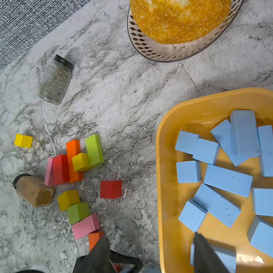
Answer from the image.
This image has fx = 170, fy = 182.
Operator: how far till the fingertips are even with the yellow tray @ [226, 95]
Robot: 15.9 cm
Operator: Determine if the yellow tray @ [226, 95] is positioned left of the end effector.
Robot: no
